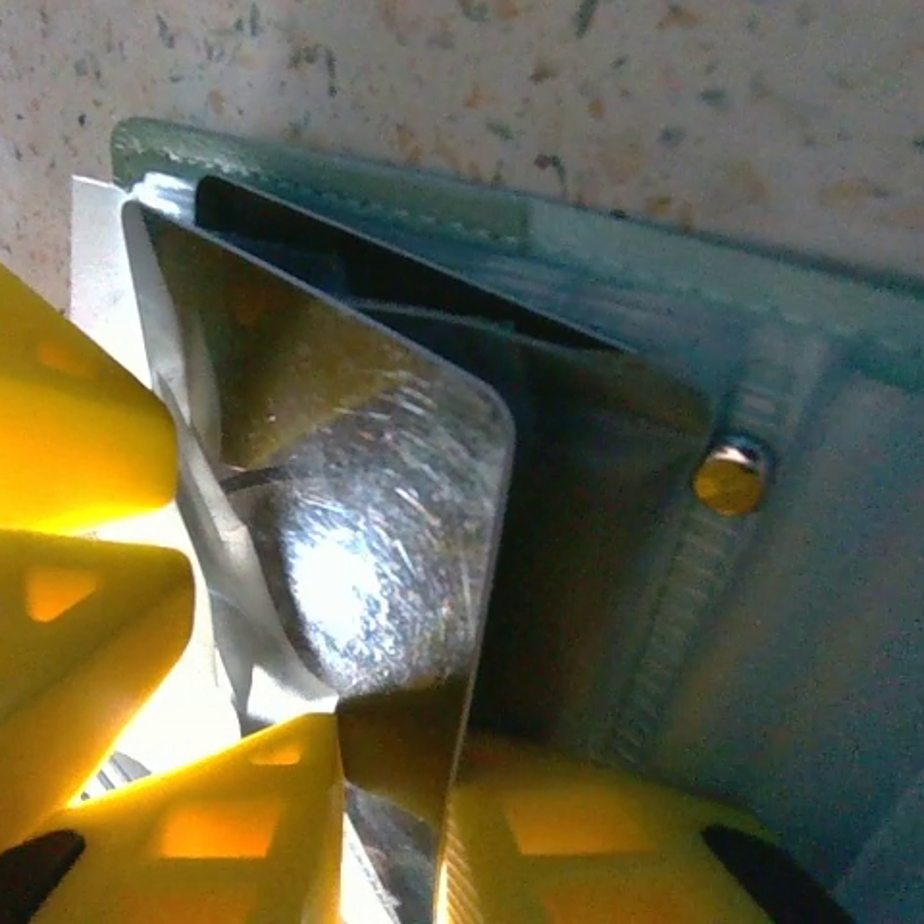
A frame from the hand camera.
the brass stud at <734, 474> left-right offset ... Right by 27 mm
